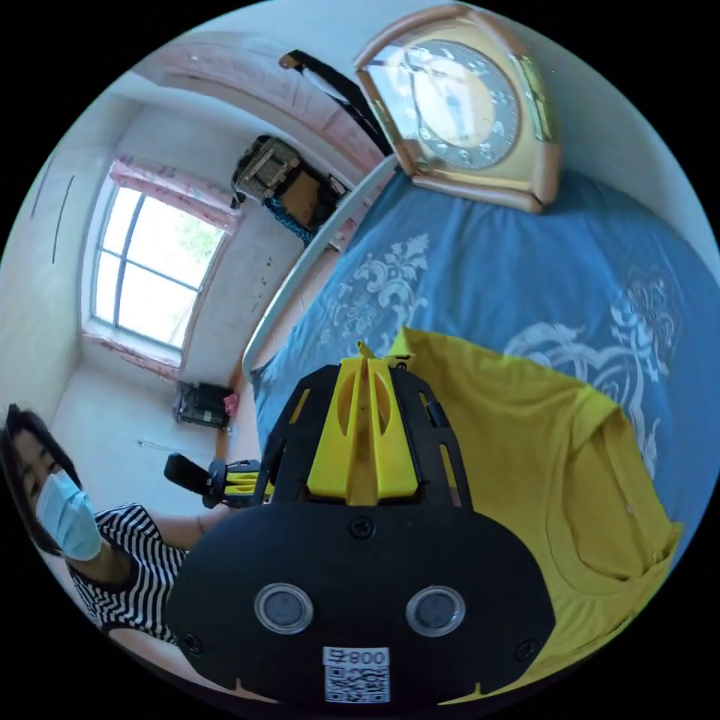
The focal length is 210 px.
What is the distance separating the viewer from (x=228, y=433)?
12.497ft

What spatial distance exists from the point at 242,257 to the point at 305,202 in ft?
4.760

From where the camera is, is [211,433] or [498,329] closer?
[498,329]

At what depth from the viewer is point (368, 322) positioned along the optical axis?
50.0 cm

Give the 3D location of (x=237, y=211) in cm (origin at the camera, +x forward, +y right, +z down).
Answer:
(211.0, -171.2, -210.8)

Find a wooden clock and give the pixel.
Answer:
(457, 97)

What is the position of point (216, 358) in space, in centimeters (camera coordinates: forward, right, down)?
(367.0, -296.4, -18.0)

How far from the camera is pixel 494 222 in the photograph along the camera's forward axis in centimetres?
31.0

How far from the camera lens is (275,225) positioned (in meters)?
2.512

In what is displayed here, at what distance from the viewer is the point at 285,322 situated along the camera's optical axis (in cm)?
280.4

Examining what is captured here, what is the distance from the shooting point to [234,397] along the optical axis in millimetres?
3686

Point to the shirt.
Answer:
[525,450]

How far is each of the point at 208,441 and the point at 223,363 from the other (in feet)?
5.822

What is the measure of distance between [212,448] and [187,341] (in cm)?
231.1

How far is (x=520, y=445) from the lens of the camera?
21.3 cm

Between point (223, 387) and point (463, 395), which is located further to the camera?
point (223, 387)

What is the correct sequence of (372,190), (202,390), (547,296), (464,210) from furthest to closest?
(202,390) > (372,190) > (464,210) > (547,296)

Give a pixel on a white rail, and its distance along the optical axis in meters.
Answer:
(315,247), 0.626 meters

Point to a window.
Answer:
[150, 262]

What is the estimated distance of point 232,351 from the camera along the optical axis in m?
3.727

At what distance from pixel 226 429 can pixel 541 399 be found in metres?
5.098
